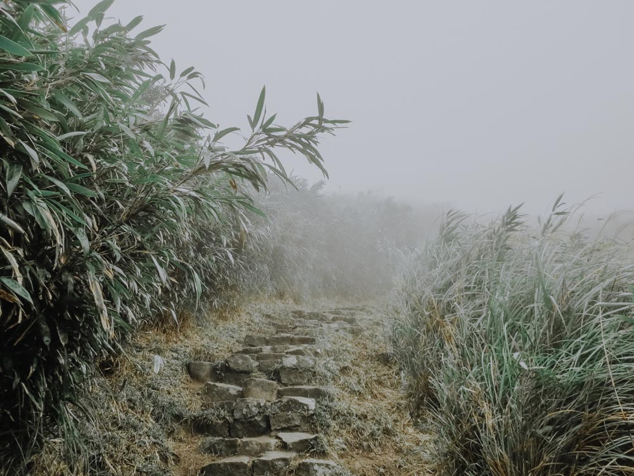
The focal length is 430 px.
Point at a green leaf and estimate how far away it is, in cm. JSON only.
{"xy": [259, 107], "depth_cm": 179.6}
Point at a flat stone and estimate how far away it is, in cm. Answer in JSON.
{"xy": [303, 391], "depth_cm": 289.8}
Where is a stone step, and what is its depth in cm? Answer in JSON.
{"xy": [239, 446], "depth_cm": 250.2}
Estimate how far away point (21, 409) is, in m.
1.716
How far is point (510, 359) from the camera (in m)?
1.918
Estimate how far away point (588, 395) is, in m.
1.725
